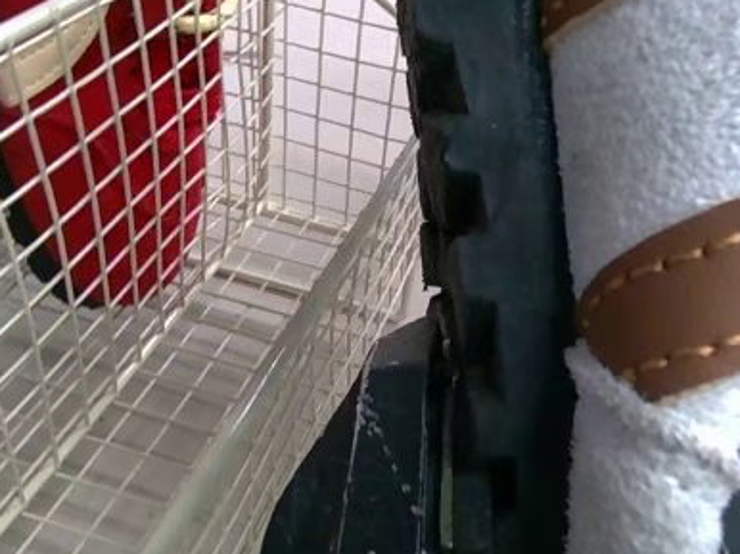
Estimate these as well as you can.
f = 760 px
In this image, the depth of the spot at (321,503) is roughly 2.5 inches.
The spot at (457,428) lies at a distance from the spot at (269,533) of about 0.7 inches.
Along the camera's viewing axis, the spot at (269,533) is 2.5 inches out.
